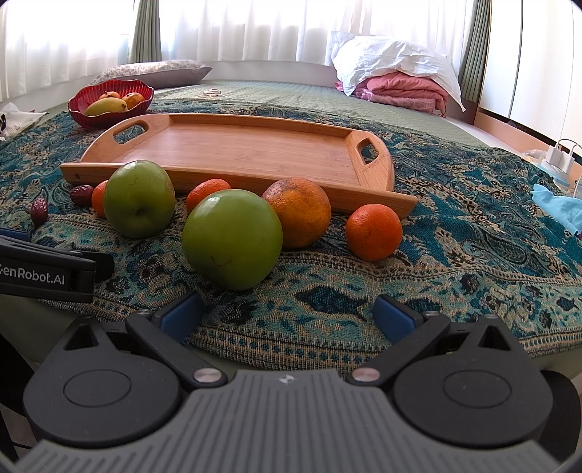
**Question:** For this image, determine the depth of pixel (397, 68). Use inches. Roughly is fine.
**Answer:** Around 45 inches.

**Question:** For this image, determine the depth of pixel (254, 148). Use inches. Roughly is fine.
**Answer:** Around 13 inches.

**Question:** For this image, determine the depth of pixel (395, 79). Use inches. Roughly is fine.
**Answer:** Around 45 inches.

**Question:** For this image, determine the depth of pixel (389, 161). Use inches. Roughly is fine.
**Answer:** Around 10 inches.

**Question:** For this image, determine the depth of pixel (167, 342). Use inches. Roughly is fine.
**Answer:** Around 3 inches.

